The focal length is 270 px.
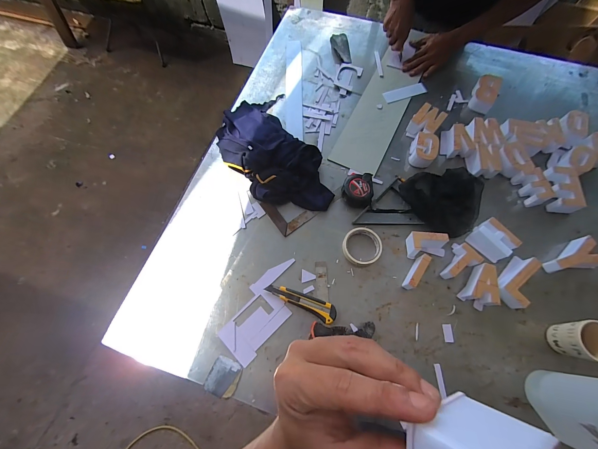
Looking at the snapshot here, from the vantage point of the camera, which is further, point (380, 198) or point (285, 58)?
point (285, 58)

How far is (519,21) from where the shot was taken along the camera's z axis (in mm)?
1369

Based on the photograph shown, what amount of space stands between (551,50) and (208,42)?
2.122 meters

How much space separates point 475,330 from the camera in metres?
0.587

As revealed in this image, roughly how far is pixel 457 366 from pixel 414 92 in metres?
0.759

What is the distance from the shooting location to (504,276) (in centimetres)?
60.9

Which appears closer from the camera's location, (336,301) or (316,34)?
(336,301)

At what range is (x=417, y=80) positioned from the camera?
33.60 inches

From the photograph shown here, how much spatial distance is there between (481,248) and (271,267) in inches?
20.17

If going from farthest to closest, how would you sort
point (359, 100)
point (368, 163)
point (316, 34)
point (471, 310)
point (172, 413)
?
point (172, 413), point (316, 34), point (359, 100), point (368, 163), point (471, 310)

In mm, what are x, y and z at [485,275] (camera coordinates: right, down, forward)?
(412, 113, 589)

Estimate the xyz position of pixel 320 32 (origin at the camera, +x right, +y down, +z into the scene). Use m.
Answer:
(0.078, -0.683, 0.948)

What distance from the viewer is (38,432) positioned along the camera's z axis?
1.230 metres

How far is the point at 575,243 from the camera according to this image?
62.8 cm

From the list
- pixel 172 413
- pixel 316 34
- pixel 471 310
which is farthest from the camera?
pixel 172 413

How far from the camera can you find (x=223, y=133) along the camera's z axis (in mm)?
758

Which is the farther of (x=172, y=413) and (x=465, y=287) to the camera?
(x=172, y=413)

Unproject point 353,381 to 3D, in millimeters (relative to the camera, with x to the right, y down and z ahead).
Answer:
(30, 87, 148)

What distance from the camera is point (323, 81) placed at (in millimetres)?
857

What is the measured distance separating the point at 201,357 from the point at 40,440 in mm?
1361

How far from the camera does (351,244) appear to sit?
661 mm

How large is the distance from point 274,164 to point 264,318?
14.53 inches

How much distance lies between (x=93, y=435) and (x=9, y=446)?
378mm
